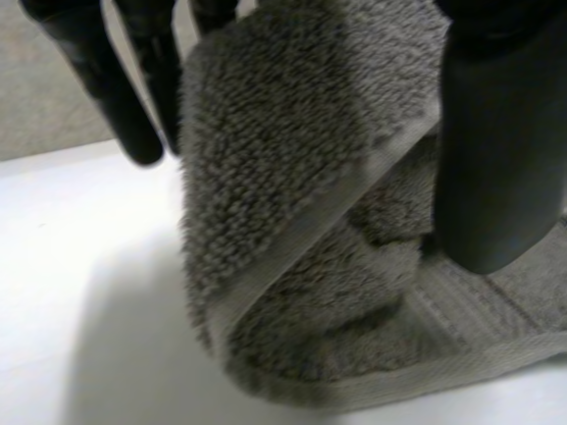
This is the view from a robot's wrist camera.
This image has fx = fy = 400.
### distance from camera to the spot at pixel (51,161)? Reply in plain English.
The spot at pixel (51,161) sits about 22.3 inches away.

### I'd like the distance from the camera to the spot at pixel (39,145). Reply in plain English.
I'd estimate 23.5 inches.

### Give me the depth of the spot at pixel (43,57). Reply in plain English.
22.2 inches from the camera.

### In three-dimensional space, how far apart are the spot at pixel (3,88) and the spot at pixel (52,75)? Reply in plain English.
That's roughly 2.7 inches.

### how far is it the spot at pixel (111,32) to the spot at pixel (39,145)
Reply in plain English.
Straight line: 8.0 inches.

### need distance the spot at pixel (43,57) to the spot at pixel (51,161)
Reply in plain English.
About 5.9 inches apart.

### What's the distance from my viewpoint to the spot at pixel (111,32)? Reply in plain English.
Looks like 22.8 inches.

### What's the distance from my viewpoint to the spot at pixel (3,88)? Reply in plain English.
I'd estimate 22.1 inches.

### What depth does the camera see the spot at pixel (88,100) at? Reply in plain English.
Depth: 23.6 inches.

